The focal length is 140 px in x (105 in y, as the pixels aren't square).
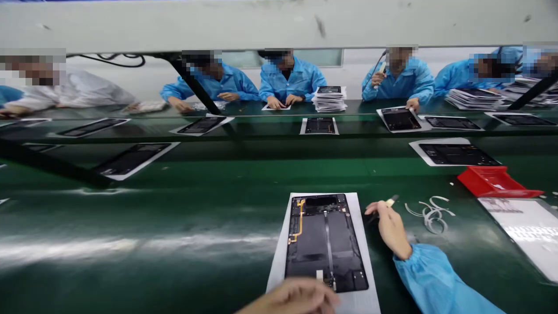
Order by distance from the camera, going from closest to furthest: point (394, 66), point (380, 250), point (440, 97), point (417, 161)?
point (380, 250) → point (417, 161) → point (394, 66) → point (440, 97)

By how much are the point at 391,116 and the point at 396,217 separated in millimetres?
743

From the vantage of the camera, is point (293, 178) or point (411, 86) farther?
point (411, 86)

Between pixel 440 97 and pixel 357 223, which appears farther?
pixel 440 97

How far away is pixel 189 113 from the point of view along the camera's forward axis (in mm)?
1277

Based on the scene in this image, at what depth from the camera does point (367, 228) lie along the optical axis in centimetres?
28.7

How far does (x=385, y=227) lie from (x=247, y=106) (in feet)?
4.47

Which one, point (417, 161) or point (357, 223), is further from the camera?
point (417, 161)

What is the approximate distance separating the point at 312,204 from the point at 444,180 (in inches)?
17.60

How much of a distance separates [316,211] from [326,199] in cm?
5.0

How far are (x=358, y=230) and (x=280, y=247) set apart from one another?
0.606ft

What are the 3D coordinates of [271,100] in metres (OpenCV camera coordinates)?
(-0.039, -0.513, 1.009)

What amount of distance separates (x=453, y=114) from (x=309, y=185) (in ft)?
4.23

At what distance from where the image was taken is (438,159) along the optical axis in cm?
37.3

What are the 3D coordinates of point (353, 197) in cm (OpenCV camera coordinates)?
(20.9, 15.7, 35.2)

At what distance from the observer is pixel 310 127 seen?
73.7 centimetres

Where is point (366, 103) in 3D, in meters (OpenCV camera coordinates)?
(0.741, -0.619, 1.019)

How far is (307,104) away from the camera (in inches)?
42.76

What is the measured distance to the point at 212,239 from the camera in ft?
1.30

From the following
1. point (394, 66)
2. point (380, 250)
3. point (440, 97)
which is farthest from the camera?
point (440, 97)

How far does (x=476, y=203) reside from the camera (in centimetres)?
23.4

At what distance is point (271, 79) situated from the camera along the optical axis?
3.672ft

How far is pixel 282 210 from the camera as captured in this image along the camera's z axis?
0.40 m
